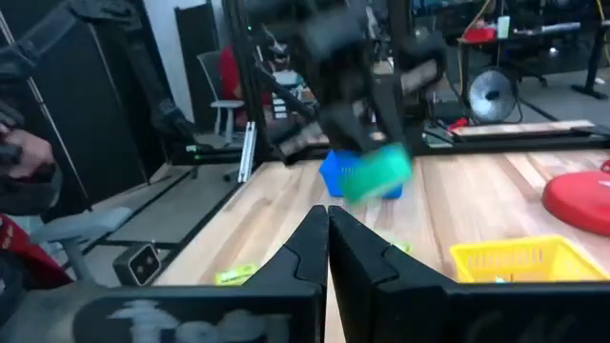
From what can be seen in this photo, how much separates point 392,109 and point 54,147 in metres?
2.835

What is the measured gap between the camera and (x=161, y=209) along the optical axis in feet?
8.099

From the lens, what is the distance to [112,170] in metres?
2.710

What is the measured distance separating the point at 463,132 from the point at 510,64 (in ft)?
11.895

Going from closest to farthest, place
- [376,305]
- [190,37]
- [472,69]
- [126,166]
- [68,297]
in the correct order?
[376,305] < [68,297] < [126,166] < [190,37] < [472,69]

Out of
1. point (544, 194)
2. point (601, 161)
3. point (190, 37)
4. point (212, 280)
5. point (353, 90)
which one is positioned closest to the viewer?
point (353, 90)

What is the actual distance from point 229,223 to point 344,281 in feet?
1.595

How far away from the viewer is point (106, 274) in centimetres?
182.1

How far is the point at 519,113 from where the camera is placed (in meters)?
3.124

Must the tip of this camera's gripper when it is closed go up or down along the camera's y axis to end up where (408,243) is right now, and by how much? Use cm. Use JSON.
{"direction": "down", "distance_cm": 8.3}

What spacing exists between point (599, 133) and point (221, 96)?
2.485 meters

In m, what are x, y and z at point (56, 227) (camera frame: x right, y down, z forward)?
(-0.629, 0.148, 0.783)

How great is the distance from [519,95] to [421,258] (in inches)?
164.27

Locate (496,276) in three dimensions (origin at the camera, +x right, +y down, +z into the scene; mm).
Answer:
(203, 113, 323)

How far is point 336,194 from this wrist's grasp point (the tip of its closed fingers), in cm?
46.5

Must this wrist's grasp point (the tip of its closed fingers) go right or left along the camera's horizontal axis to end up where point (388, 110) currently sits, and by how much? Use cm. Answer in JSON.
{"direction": "right", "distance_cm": 5.8}

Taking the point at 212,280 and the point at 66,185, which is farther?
the point at 66,185

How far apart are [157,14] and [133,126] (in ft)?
3.706

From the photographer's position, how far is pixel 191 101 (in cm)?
336.0

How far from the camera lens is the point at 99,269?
1.879 m

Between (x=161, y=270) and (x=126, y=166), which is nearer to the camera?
(x=161, y=270)

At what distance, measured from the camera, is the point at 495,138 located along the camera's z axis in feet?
2.221

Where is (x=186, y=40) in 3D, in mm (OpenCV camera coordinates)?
(-1176, -1298, 3103)

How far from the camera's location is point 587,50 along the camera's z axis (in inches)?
134.09

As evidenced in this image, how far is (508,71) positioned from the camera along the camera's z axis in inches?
118.06

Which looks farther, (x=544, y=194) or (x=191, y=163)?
(x=191, y=163)

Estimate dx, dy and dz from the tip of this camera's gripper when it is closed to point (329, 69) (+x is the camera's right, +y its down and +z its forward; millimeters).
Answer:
(12, -105, 157)
